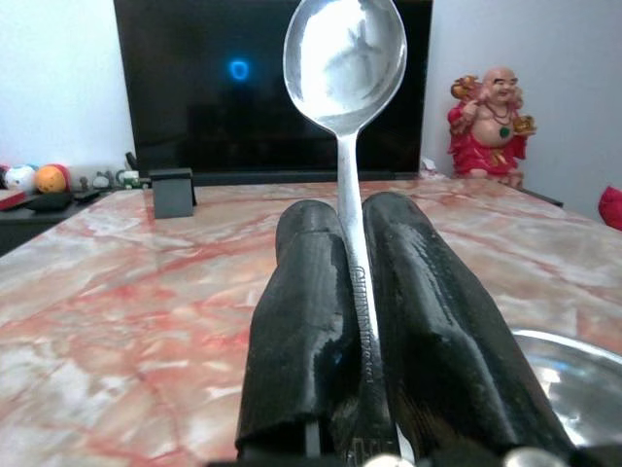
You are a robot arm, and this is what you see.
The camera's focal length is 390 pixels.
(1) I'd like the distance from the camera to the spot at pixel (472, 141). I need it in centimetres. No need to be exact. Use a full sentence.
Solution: The spot at pixel (472, 141) lies at roughly 136 cm from the camera.
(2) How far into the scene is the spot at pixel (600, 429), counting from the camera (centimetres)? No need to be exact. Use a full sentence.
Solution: The camera sees the spot at pixel (600, 429) at a depth of 20 cm.
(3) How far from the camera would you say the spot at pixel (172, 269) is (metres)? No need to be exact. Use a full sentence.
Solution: The distance from the camera to the spot at pixel (172, 269) is 0.45 m.
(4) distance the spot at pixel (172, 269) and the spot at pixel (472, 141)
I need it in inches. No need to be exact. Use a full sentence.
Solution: distance from the spot at pixel (172, 269) to the spot at pixel (472, 141) is roughly 48 in
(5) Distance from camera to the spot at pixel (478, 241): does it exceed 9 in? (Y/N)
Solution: Y
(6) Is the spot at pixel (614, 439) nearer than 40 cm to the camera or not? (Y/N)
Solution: Y
